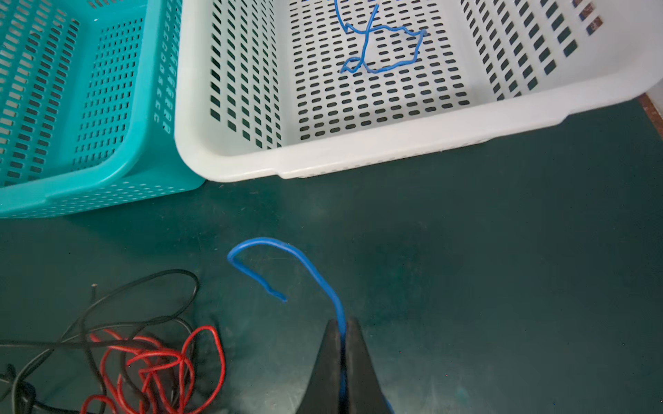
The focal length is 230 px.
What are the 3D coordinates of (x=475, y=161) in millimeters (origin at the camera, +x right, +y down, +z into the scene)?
(120, -33, 212)

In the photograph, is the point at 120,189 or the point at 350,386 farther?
the point at 120,189

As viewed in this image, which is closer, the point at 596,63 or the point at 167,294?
the point at 596,63

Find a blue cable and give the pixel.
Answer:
(287, 246)

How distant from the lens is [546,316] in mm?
173

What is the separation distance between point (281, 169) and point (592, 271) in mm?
237

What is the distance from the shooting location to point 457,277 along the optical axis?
7.42 inches

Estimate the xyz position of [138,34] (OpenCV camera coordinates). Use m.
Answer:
(-0.286, -0.216, 0.324)

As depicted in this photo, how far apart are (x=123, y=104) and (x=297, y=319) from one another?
328 mm

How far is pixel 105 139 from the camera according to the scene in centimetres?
28.0

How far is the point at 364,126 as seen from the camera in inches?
9.08

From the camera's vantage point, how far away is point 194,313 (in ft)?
0.696

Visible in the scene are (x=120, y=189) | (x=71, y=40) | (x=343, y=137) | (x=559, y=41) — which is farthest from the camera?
(x=71, y=40)

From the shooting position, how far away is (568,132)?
207 mm

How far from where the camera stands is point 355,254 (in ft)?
0.673

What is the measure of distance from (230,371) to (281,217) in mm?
127

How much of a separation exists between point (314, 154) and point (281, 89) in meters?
0.162

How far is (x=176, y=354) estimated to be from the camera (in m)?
0.185
